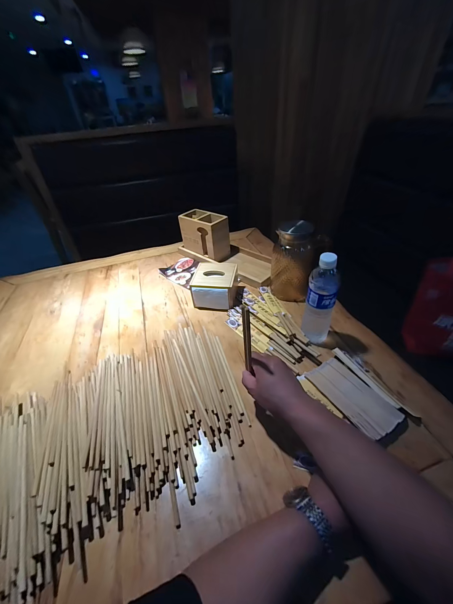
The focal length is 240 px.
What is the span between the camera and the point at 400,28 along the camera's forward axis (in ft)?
3.933

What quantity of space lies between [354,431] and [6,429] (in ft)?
1.965

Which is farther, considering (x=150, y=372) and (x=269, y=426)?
(x=150, y=372)

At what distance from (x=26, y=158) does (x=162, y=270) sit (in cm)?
116.1

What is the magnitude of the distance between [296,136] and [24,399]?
5.535 feet

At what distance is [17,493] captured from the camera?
14.58 inches

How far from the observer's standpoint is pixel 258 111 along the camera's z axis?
1452mm

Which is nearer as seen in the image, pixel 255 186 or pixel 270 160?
pixel 270 160

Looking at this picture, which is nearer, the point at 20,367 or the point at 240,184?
the point at 20,367

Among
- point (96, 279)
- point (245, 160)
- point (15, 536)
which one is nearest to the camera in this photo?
point (15, 536)

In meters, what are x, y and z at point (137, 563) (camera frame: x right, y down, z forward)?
(-0.118, 0.345, 0.322)

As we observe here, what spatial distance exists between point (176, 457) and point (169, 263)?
694mm

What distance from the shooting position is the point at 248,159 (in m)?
1.683

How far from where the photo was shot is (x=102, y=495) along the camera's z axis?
1.188 ft

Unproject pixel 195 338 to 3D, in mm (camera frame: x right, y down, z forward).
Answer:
(-78, 92, 610)

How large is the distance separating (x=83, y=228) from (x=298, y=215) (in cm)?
143.8

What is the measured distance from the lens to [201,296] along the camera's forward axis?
2.250ft

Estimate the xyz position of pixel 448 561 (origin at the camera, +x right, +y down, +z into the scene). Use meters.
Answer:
(0.200, 0.234, 0.220)

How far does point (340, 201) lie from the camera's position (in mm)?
1536

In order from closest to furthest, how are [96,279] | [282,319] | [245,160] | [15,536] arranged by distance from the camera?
[15,536] < [282,319] < [96,279] < [245,160]

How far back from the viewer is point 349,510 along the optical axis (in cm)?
28.6

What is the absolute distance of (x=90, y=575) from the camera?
0.316 m

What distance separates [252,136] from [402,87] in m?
0.844
